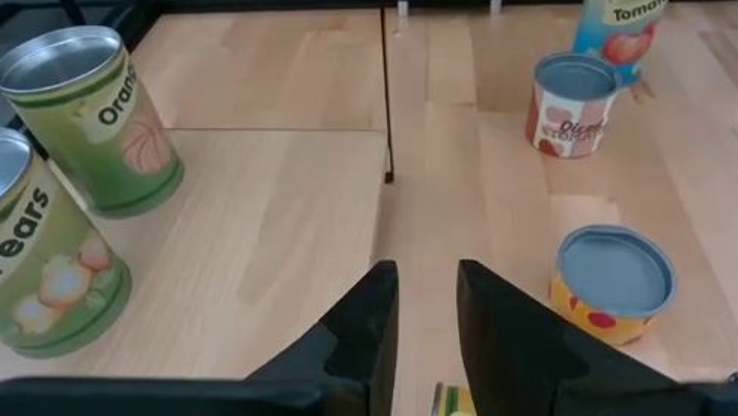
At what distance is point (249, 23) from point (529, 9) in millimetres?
331

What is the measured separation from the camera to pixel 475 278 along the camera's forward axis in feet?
0.311

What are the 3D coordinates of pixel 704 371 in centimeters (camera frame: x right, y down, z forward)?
(18.6, 9.0, 26.6)

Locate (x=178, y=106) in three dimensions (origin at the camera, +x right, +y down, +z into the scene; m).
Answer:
(-0.186, -0.099, 0.476)

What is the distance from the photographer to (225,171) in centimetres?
34.1

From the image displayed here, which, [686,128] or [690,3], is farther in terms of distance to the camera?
[690,3]

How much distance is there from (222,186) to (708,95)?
0.424m

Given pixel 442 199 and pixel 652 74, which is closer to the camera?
pixel 442 199

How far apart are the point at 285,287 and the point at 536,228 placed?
182 millimetres

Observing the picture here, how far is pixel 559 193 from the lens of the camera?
36.3cm

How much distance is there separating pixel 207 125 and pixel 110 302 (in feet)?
0.740

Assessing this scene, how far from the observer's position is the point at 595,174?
373mm

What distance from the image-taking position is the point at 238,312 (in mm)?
262

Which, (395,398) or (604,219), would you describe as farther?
(604,219)

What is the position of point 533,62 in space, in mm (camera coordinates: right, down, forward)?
(166, -146, 481)

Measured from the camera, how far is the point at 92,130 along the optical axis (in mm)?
271

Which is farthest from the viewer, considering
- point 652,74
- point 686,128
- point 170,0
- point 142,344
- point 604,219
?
point 170,0

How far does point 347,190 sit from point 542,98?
17.0 cm

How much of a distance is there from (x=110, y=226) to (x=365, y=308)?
0.286m

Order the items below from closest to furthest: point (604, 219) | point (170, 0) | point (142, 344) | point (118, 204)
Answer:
point (142, 344) → point (118, 204) → point (604, 219) → point (170, 0)

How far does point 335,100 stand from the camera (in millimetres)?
464

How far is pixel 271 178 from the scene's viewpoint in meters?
0.331

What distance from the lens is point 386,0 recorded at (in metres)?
0.574
